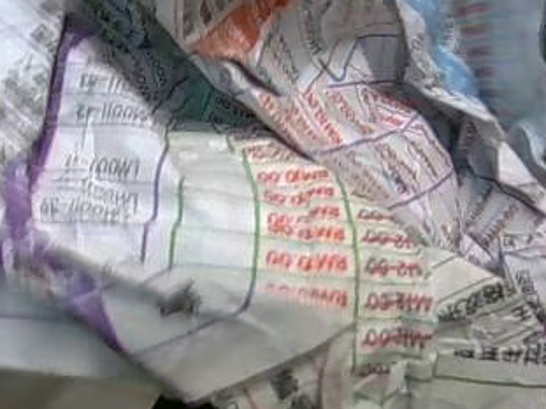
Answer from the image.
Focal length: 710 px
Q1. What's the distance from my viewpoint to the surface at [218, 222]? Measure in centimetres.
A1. The depth is 7.1cm.

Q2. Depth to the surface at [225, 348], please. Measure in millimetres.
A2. 63mm, roughly.

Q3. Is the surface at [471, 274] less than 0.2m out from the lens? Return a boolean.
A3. true

